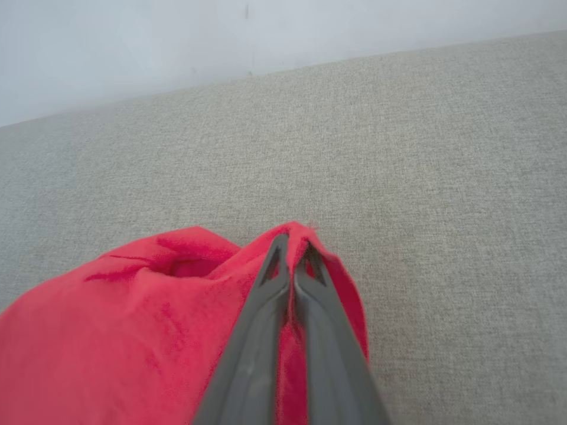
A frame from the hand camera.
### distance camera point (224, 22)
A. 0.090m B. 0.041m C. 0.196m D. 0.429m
D

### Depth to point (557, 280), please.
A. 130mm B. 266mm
A

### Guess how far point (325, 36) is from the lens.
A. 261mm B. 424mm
B

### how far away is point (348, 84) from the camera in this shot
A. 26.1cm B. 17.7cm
A

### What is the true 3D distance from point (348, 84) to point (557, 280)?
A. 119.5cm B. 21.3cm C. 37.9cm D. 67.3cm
B

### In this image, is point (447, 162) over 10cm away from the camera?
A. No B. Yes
B

